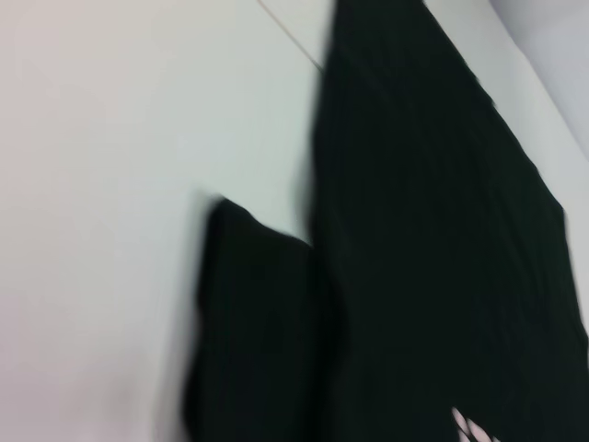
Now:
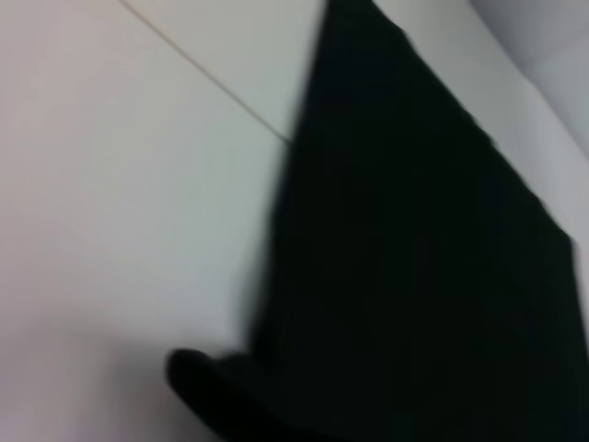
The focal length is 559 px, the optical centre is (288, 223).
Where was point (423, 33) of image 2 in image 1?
out of view
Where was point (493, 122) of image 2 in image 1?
[491, 84]
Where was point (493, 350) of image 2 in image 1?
[490, 284]
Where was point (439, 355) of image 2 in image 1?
[446, 279]
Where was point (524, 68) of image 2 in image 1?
[517, 39]
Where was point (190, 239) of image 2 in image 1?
[244, 141]
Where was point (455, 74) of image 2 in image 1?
[459, 33]
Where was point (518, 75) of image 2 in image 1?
[513, 45]
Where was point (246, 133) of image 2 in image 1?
[286, 55]
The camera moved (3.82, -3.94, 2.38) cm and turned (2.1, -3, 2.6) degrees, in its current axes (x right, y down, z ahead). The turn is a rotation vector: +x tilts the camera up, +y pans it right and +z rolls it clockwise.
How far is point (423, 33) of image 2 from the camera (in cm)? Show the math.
In image 1: out of view, so can't triangulate
Depth ~ 61.6 cm
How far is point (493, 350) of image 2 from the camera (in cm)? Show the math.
In image 1: (490, 284)
Lens distortion: small
With the camera's turn undone = (490, 284) rotated by (-2.1, 3, -2.6) degrees = (528, 296)
Shift in y = 296 - 350 = -54 px
Pixels from centre = 296 - 223 = 73 px
Depth = (focal length * move down - pixels from centre * move ahead) / shift = (559 * (-3.94) - 73 * 2.38) / (-54) = (-2202.46 - 173.74) / (-54) = -2376.2 / (-54) = 44.0 cm
